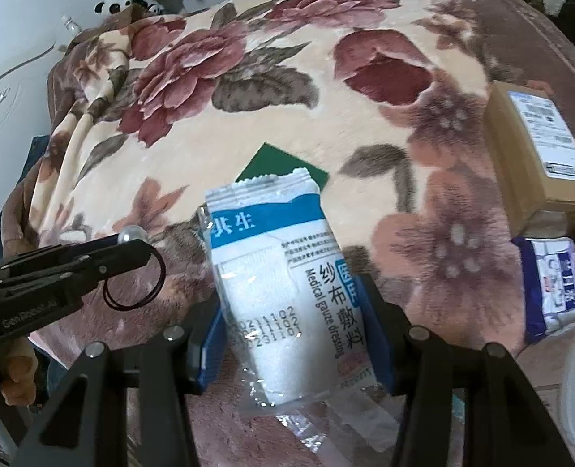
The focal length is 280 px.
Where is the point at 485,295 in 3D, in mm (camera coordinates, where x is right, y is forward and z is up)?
(183, 204, -61)

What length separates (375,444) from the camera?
17.8cm

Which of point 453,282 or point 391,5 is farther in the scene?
point 391,5

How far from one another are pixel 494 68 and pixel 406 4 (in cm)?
32.4

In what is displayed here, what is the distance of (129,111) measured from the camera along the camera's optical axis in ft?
2.25

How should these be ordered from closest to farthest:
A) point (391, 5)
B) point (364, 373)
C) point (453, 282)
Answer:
point (364, 373) → point (453, 282) → point (391, 5)

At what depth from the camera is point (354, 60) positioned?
0.40 meters

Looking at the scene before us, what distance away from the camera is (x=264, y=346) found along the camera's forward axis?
95 mm

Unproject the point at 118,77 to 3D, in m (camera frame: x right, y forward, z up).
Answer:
(-0.637, 0.762, 0.570)

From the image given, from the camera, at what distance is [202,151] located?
447mm

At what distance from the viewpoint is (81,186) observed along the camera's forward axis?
0.55m

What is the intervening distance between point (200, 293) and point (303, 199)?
0.825ft

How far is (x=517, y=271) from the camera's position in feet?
0.66

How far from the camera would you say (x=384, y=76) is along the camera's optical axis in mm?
355

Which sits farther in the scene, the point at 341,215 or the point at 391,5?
the point at 391,5

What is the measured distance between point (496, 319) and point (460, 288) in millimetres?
50

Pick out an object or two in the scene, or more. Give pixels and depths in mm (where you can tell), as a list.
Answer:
- floral blanket (250,76): 498 mm
- blue-and-white tissue pack (555,283)
- cardboard parcel (533,154)

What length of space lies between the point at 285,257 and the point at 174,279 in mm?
278
